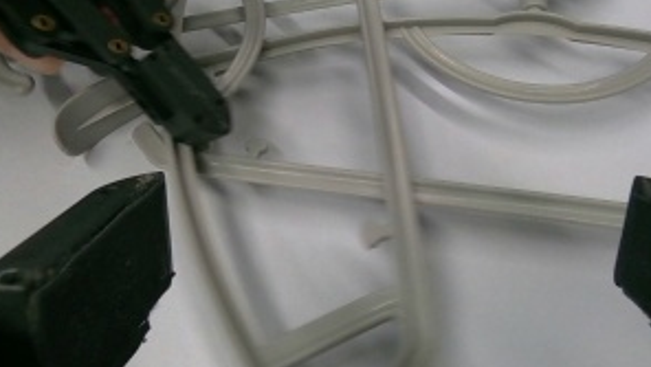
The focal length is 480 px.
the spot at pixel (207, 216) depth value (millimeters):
211
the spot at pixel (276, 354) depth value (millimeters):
175
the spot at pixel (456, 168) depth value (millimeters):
208
